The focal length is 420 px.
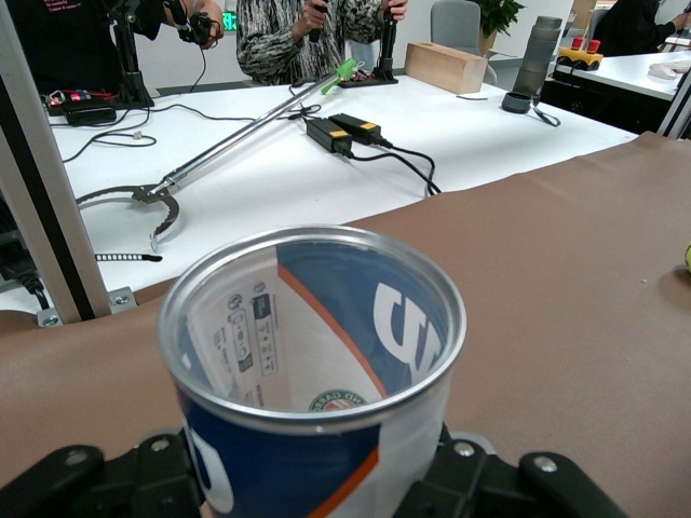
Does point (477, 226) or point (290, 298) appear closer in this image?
point (290, 298)

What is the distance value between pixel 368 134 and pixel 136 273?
0.492 meters

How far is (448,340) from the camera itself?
11.0 centimetres

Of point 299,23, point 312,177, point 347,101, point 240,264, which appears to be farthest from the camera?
point 299,23

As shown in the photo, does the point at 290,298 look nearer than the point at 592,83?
Yes

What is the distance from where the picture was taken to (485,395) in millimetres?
348

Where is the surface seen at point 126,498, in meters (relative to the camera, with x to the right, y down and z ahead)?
(-0.054, 0.057, 0.101)

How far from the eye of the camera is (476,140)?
2.830 ft

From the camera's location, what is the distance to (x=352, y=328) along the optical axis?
0.155m

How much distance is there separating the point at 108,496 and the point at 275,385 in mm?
67

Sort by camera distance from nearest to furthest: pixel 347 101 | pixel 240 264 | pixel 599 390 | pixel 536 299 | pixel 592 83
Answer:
pixel 240 264 < pixel 599 390 < pixel 536 299 < pixel 347 101 < pixel 592 83

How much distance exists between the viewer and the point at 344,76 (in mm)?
1006

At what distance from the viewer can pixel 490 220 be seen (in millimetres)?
582

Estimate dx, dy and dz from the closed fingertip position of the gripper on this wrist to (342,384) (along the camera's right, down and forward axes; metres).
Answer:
(0.008, -0.015, 0.000)

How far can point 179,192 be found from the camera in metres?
0.594

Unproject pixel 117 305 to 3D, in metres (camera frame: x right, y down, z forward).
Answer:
(-0.216, 0.039, 0.388)

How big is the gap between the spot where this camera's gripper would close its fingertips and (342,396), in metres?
0.013

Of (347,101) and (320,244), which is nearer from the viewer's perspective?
(320,244)

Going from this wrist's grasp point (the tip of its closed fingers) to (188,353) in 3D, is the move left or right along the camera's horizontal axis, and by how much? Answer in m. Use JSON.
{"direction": "left", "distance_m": 0.033}

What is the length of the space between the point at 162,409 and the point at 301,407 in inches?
7.39

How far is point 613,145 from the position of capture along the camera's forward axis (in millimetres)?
916

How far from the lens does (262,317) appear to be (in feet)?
0.487

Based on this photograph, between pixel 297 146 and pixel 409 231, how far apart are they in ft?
1.089

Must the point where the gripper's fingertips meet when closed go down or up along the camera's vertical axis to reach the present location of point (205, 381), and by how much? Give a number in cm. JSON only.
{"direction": "up", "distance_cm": 2.7}

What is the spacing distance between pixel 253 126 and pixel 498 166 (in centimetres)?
44.4

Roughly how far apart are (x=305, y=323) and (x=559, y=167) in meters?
0.752

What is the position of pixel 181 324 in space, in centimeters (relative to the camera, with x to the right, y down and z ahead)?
(-4.5, 1.7, 11.4)
